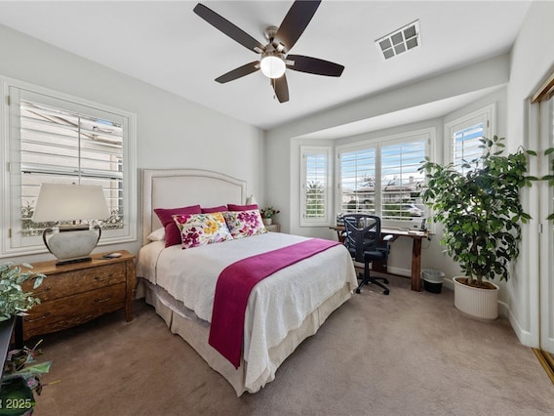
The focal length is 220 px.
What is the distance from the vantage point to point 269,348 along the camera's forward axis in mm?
1494

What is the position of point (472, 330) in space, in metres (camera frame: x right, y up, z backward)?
(1.89, -1.18, -2.00)

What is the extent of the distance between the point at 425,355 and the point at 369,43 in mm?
2824

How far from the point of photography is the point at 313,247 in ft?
7.69

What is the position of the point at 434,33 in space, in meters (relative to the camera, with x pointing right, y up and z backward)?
(1.44, 1.59, -1.91)

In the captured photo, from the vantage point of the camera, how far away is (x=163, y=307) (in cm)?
234

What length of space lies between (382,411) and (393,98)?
3313 mm

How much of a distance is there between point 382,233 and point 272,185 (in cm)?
235

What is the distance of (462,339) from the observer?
1.88 m

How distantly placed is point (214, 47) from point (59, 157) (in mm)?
1885

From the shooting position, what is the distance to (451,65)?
2360mm

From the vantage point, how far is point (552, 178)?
159 cm

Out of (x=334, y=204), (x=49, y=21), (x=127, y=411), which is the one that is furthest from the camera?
(x=334, y=204)

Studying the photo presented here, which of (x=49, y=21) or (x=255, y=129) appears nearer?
(x=49, y=21)

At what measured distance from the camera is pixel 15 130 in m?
2.10

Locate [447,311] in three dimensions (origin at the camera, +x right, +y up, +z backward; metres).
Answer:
(1.93, -1.16, -2.36)

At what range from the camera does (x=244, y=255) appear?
6.66 feet

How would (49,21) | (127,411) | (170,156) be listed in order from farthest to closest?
(170,156), (49,21), (127,411)

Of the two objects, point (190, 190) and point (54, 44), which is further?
point (190, 190)

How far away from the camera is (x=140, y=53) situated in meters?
2.35

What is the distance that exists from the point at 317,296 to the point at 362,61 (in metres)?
2.48

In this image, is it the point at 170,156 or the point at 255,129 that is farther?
the point at 255,129

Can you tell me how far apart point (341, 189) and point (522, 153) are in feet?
8.50
